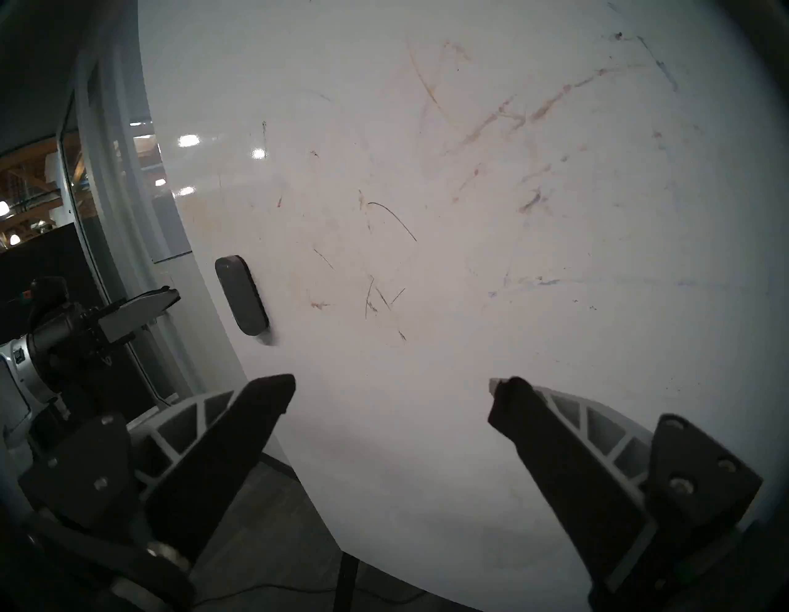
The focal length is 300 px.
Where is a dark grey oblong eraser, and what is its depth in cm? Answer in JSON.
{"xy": [231, 268], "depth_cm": 42.6}
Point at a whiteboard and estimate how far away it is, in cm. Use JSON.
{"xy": [538, 190], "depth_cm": 20.8}
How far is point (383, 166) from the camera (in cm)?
26.1
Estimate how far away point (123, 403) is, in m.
2.119
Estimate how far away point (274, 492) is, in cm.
144.5
